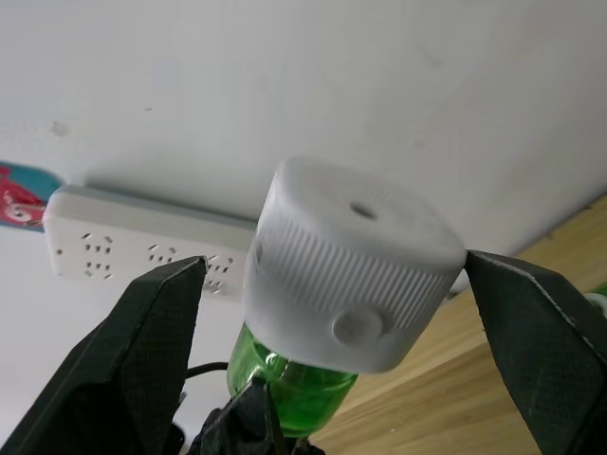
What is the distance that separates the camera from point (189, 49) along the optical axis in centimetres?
18.6

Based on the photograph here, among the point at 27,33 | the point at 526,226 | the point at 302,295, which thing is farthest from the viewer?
the point at 526,226

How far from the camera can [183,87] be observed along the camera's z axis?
0.201 m

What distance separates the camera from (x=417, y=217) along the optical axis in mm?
102

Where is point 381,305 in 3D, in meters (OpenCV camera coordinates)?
(0.018, 0.018, 0.087)

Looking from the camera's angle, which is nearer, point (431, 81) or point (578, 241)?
point (431, 81)

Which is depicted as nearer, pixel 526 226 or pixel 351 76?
pixel 351 76

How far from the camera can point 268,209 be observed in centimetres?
9.0

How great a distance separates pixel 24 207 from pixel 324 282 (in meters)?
0.266

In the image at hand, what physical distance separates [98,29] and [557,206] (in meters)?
0.335

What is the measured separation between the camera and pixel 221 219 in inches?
10.18

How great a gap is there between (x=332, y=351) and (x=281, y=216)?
0.118 ft

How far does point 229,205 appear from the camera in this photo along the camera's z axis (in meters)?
0.267

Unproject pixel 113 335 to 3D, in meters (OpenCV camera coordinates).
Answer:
(-0.033, 0.018, 0.062)

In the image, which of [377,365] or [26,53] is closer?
[377,365]

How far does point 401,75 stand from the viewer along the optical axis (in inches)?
8.05

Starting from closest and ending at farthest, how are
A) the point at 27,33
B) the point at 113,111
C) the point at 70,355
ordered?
1. the point at 70,355
2. the point at 27,33
3. the point at 113,111

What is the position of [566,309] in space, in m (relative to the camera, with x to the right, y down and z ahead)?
(0.046, 0.014, 0.065)

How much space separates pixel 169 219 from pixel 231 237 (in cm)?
4.2

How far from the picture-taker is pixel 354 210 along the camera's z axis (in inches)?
3.55

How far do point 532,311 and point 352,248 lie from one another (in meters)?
0.037

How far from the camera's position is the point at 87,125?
21.3cm
